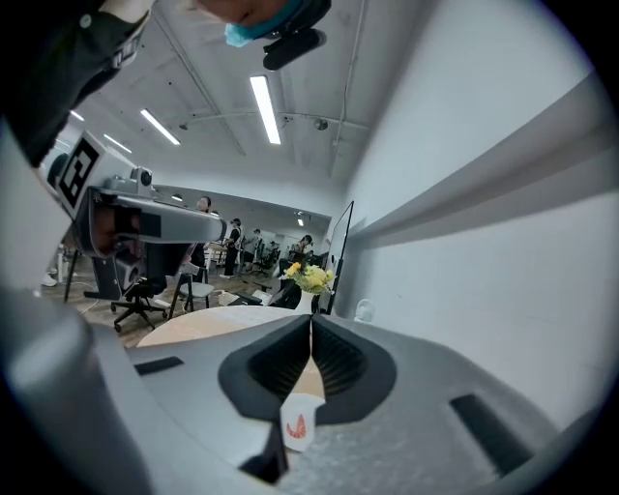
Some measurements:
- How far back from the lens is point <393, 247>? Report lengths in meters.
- around 1.00m
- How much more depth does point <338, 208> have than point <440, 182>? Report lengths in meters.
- around 2.82m
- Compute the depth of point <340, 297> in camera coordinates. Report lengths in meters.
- around 2.15m
